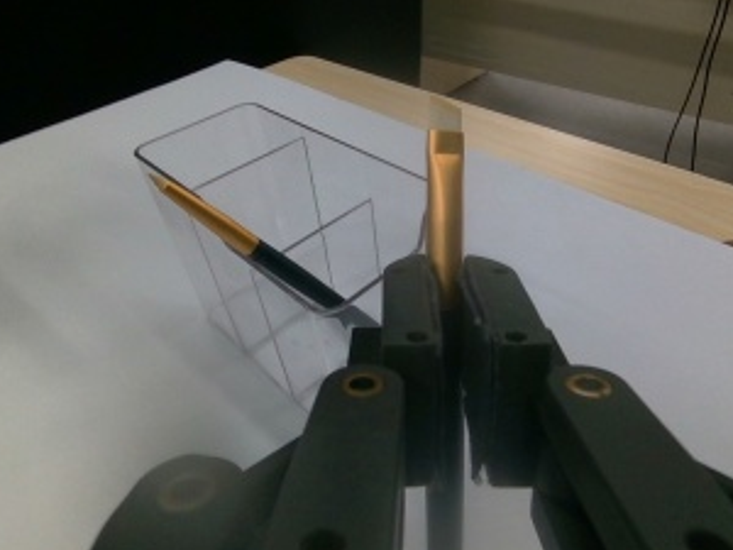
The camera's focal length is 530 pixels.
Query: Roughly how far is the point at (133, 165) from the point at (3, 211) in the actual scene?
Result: 9.5 centimeters
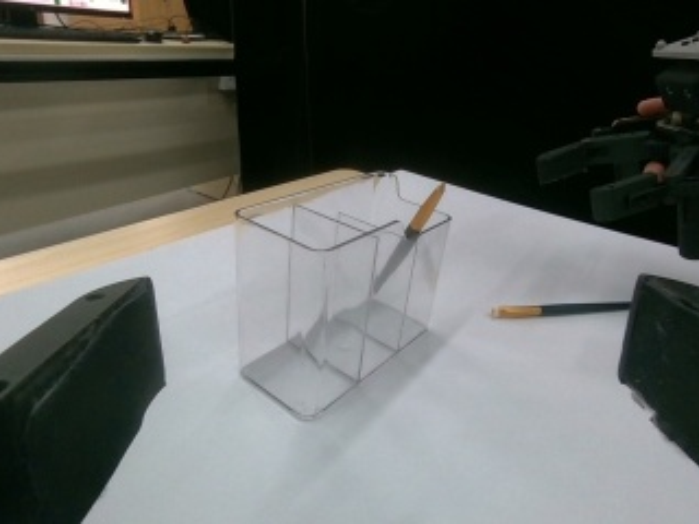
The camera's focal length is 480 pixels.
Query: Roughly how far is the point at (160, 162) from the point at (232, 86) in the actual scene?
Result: 41.9 centimeters
